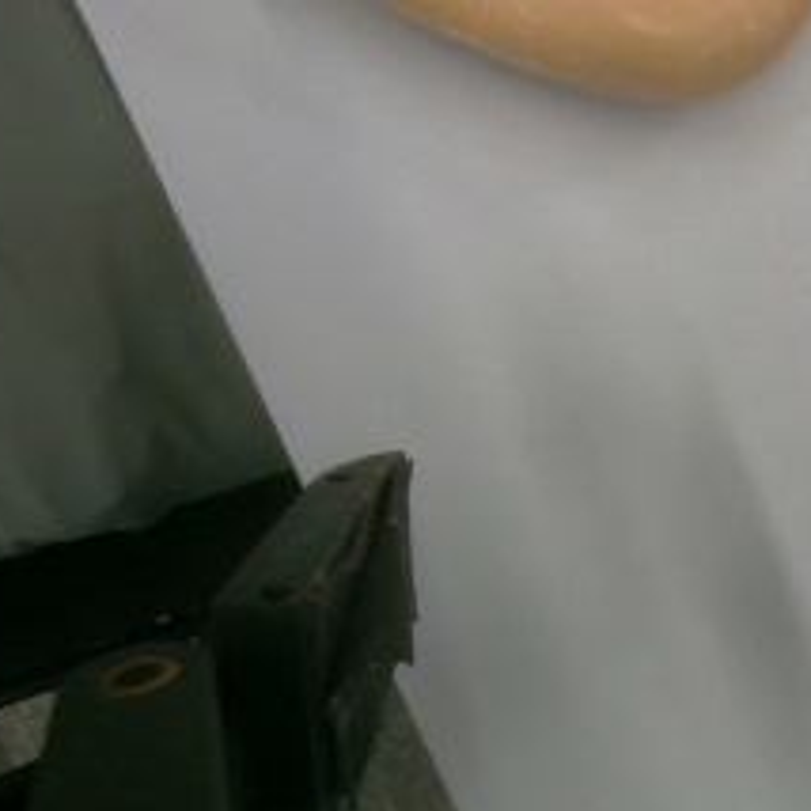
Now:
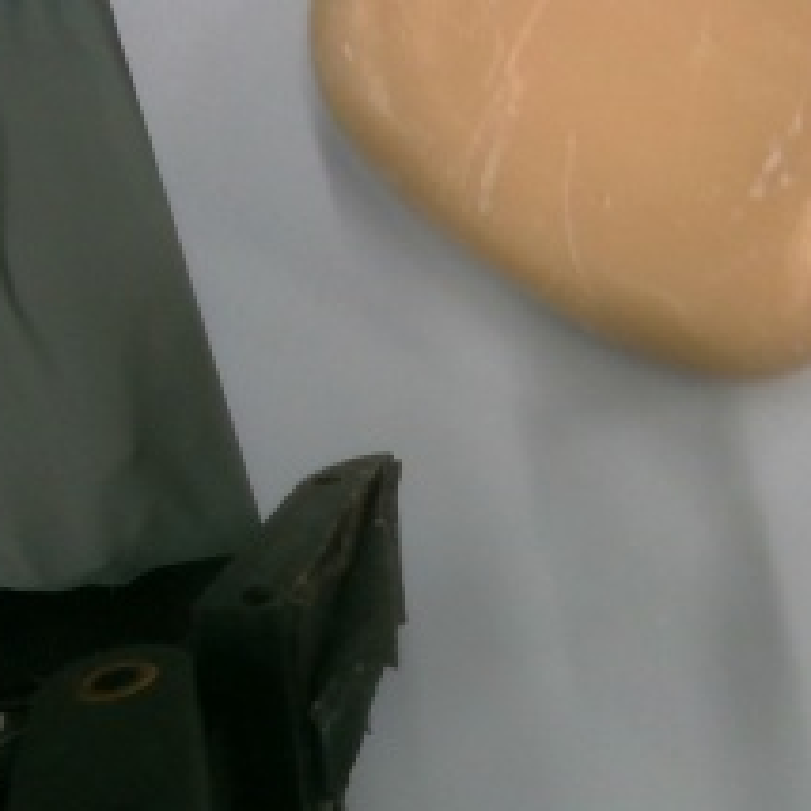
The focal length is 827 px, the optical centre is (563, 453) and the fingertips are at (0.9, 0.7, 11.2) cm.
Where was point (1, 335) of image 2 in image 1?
out of view
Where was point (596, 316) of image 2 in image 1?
[537, 47]
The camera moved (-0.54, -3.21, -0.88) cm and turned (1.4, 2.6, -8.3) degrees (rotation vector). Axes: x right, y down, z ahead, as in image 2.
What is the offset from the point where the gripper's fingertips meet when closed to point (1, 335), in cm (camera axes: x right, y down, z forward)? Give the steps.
Match in image 1: out of view, so can't triangulate
Depth by eye ≈ 19.4 cm
Right of the camera = (x − centre x) × depth ÷ focal length = (1 − 563) × 19.4 ÷ 827 = -13.2 cm
Down from the camera = (y − centre y) × depth ÷ focal length = (335 − 453) × 19.4 ÷ 827 = -2.8 cm
Offset = (right, down, depth) − fingertips = (-13.2, -2.8, 19.4) − (0.9, 0.7, 11.2) = (-14.1, -3.5, 8.2) cm
Would closing now pinch that exact spot? no
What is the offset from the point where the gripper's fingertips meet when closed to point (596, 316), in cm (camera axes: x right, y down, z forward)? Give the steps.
Match in image 1: (537, 47)
Lens distortion: small
Without the rotation = (537, 47) rotated by (-1.4, -2.6, 8.3) degrees = (557, 69)
Shift in y = 69 − 316 = -247 px
Pixels from centre = 69 − 453 = -384 px
Depth = (focal length × move down − pixels from centre × move ahead) ÷ shift = (827 × (-3.21) − (-384) × (-0.88)) ÷ (-247) = (-2654.67 − 337.92) ÷ (-247) = -2992.59 ÷ (-247) = 12.1 cm
Right of the camera = (x − centre x) × depth ÷ focal length = (596 − 563) × 12.1 ÷ 827 = 0.5 cm
Down from the camera = (y − centre y) × depth ÷ focal length = (316 − 453) × 12.1 ÷ 827 = -2.0 cm
Offset = (right, down, depth) − fingertips = (0.5, -2.0, 12.1) − (0.9, 0.7, 11.2) = (-0.4, -2.7, 0.9) cm
Would closing now pinch that exact spot? no
